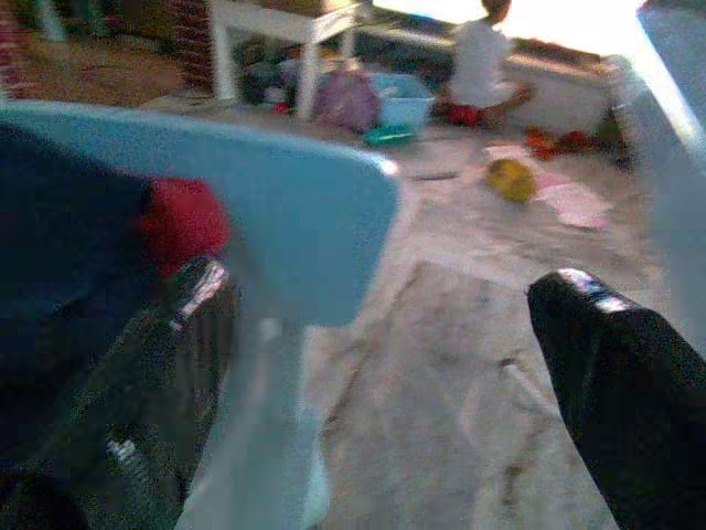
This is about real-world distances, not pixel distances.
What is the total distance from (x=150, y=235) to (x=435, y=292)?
96.4 centimetres

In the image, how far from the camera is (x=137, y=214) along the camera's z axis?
271 millimetres

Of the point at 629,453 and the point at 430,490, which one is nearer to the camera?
the point at 629,453

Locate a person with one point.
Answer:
[479, 62]

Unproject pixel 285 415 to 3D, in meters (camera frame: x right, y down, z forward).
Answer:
(-0.081, 0.185, 0.539)

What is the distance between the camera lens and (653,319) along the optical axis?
2.80 inches

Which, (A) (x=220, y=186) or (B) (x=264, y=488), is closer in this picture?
(A) (x=220, y=186)

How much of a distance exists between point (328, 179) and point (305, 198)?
0.027 metres

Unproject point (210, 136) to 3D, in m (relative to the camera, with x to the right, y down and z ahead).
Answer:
(-0.116, -0.103, 0.366)

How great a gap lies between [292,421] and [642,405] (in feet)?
1.710

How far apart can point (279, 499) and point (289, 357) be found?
15.3 centimetres

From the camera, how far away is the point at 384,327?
1.075 metres

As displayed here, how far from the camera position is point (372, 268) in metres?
0.408

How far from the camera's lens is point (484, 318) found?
1.135 m

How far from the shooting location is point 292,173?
0.372 m

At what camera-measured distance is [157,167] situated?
1.258 ft

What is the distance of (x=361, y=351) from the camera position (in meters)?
1.013

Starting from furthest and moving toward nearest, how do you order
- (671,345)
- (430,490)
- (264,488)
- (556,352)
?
(430,490), (264,488), (556,352), (671,345)
